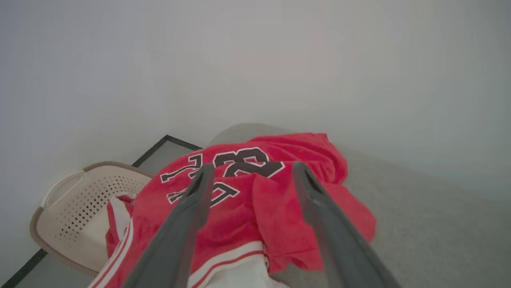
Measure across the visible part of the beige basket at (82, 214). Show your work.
Actual span ≈ 25.5 cm
Opposite edges: (58, 259), (111, 161)
Span in the image = √((111 - 58)² + (259 - 161)²) = 111 px
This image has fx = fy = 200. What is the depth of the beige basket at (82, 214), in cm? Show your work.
Distance = focal length · actual span / span in the image = 200 · 25.5 / 111 = 45.9 cm
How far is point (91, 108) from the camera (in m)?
0.480
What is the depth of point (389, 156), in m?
0.454
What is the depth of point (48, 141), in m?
0.419
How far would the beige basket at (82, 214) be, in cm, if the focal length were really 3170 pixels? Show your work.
Distance = focal length · actual span / span in the image = 3170 · 25.5 / 111 = 728.2 cm
